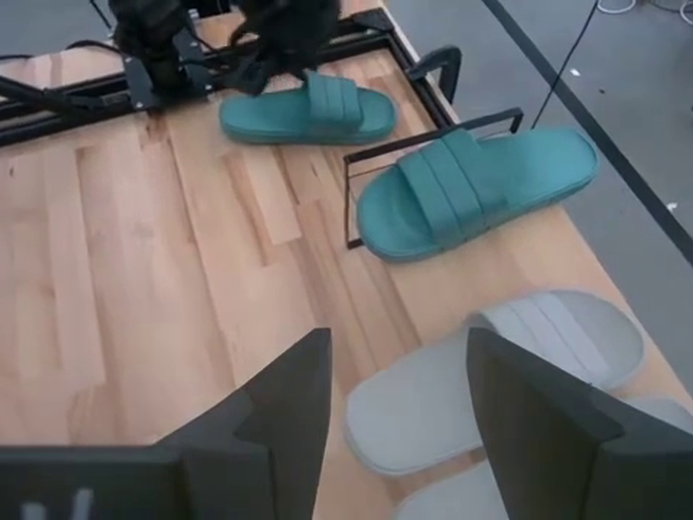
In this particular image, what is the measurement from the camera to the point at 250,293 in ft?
1.947

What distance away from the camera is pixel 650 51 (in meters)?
1.996

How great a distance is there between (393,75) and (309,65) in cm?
22.6

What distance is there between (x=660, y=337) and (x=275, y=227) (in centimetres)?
132.5

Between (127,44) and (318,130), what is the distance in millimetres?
289

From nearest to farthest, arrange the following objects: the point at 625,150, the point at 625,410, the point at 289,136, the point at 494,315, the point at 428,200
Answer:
the point at 625,410 → the point at 494,315 → the point at 428,200 → the point at 289,136 → the point at 625,150

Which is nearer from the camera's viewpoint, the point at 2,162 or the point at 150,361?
the point at 150,361

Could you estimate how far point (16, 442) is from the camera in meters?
0.517

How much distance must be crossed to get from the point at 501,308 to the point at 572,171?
19.5 centimetres

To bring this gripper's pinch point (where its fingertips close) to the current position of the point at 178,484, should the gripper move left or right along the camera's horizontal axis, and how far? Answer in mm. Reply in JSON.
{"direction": "left", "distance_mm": 27}

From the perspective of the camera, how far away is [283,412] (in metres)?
0.065

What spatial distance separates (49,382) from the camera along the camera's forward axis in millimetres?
547

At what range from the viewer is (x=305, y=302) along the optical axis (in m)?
0.586

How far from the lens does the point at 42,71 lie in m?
0.782

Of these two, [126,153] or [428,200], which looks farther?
[126,153]

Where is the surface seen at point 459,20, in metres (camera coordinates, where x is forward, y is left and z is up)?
(2.161, -0.530, 1.115)

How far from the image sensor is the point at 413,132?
71.3cm

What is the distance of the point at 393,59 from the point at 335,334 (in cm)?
49.2

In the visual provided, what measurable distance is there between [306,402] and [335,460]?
0.465 m

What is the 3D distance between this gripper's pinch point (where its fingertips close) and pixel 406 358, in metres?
0.277

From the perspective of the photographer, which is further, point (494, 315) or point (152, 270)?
point (152, 270)

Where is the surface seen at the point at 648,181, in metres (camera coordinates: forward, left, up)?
(1.662, -1.107, 0.288)

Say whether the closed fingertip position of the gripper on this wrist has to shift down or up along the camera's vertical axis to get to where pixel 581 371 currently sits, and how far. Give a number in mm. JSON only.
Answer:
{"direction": "down", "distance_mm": 64}

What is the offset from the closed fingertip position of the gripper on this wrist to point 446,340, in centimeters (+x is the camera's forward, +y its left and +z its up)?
(27.4, -6.9, -4.7)

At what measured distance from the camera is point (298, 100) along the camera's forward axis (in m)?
0.690

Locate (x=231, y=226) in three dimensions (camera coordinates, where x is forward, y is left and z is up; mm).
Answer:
(641, 155, 46)

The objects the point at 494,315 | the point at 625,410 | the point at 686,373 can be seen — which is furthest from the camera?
the point at 686,373
